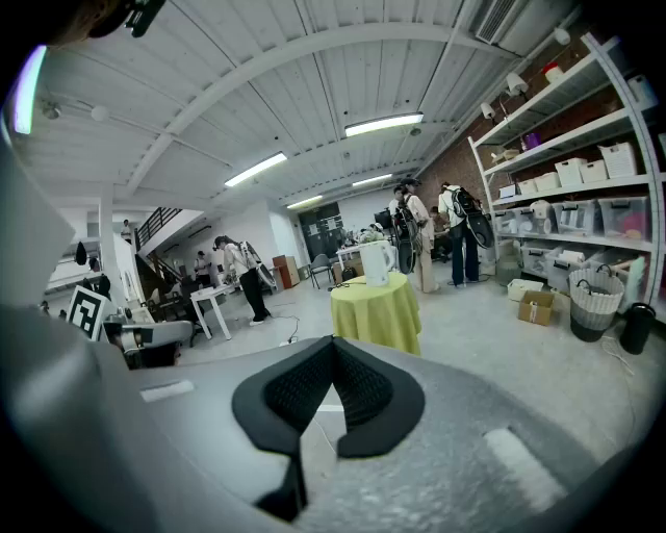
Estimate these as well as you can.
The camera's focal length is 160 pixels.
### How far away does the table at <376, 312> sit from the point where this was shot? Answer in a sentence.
The table at <376, 312> is at a depth of 0.75 m.

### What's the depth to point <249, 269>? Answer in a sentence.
Point <249, 269> has a depth from the camera of 2.28 m.

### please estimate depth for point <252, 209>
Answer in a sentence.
Looking through the camera, point <252, 209> is about 4.35 m away.

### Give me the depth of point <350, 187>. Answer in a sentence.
As far as I can tell, point <350, 187> is 4.71 m from the camera.

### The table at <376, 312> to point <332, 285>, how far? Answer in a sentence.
Point <332, 285> lies at a distance from the table at <376, 312> of about 2.84 m.

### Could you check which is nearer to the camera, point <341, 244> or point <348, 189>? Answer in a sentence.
Between point <348, 189> and point <341, 244>, the nearer to the camera turns out to be point <341, 244>.

